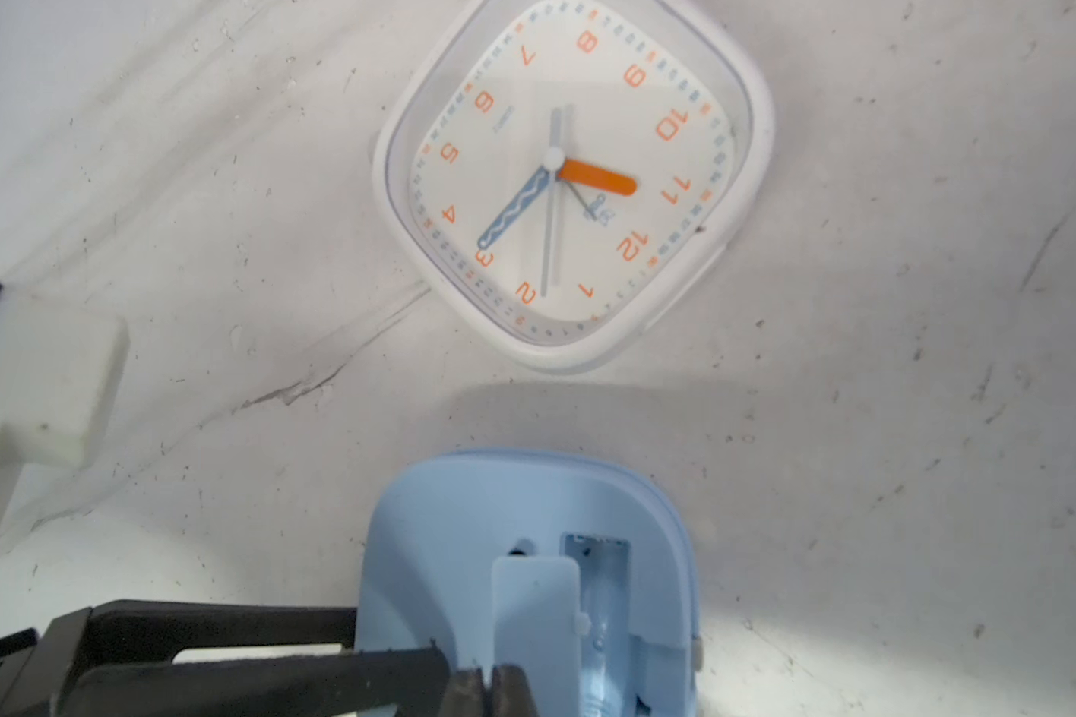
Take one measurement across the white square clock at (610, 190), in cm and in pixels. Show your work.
Physical size ≈ 9.1 cm
Opposite edges: (438, 43), (705, 270)
Size in pixels = √((705 - 438)² + (270 - 43)²) = 350 px
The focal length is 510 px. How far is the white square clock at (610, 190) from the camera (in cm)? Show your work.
Depth = focal length × physical size / size in pixels = 510 × 9.1 / 350 = 13.3 cm
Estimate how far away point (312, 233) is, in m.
0.214
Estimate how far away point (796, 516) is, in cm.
14.3
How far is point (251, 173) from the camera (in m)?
0.229
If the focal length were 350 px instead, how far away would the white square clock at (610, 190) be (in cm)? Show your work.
Depth = focal length × physical size / size in pixels = 350 × 9.1 / 350 = 9.1 cm
